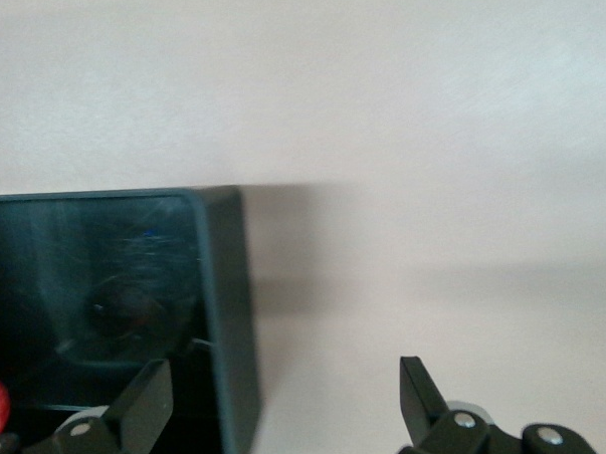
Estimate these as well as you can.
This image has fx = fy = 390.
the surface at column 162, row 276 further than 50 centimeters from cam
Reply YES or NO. NO.
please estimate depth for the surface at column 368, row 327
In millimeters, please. 333 millimeters.
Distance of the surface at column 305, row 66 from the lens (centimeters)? 29.8 centimeters.
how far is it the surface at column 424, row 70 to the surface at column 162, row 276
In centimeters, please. 26.9 centimeters.
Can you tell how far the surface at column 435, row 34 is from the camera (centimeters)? 27.7 centimeters.
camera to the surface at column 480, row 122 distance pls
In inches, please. 11.2 inches.
